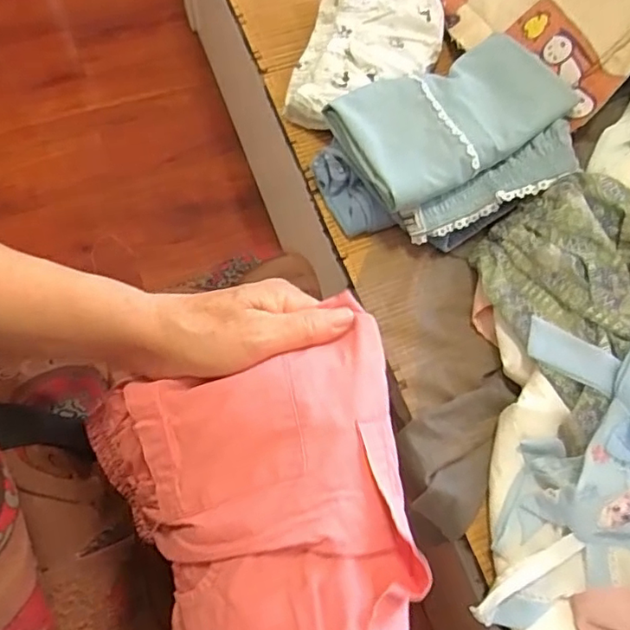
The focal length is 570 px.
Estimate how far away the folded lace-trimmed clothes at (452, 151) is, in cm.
66.0
